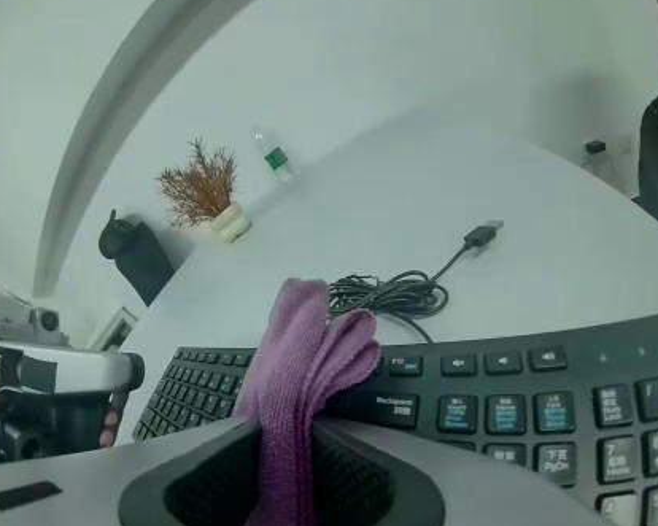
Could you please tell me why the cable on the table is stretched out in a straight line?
The cable isn't stretched out straight; most of it is gathered into a coiled bundle.
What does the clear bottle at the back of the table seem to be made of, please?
It seems to be made of clear plastic.
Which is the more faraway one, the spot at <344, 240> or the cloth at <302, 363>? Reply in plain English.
The spot at <344, 240>.
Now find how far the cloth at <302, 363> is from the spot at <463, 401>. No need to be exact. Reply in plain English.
It comes to 7 cm.
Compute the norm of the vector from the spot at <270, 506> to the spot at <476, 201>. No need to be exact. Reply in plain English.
Roughly 27 cm.
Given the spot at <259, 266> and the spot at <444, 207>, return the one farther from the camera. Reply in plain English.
The spot at <259, 266>, I'd say.
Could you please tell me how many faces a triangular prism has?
Five faces
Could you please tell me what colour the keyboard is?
The keyboard is black or dark grey.
